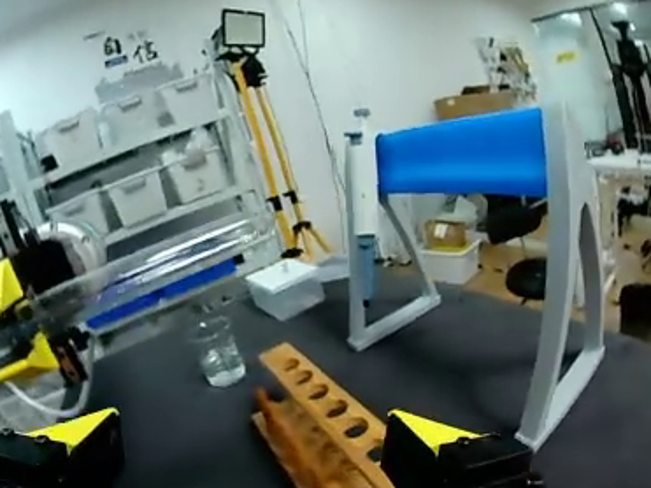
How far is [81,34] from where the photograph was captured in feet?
5.947

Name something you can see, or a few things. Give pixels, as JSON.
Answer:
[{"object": "rack", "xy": [329, 464]}, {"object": "beaker", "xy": [216, 348]}]

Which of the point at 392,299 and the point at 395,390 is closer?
the point at 395,390

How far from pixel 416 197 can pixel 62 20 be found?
3.096 m

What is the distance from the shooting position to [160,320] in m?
2.065

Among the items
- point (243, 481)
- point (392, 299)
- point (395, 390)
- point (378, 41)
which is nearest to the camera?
point (243, 481)

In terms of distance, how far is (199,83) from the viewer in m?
1.759

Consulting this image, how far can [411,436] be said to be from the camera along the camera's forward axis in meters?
0.089

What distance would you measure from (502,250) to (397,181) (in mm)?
2525

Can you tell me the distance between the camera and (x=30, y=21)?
1581 mm

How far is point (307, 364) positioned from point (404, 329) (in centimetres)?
22.5

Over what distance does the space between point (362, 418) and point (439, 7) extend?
14.260ft

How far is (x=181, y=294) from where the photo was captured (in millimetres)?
1764

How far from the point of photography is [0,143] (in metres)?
1.269

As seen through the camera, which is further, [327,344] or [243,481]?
[327,344]

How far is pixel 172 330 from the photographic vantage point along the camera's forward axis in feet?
2.393

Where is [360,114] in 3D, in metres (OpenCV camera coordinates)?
(0.044, -0.147, 0.405)

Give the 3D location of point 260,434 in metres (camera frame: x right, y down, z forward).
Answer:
(-0.066, 0.211, 0.368)
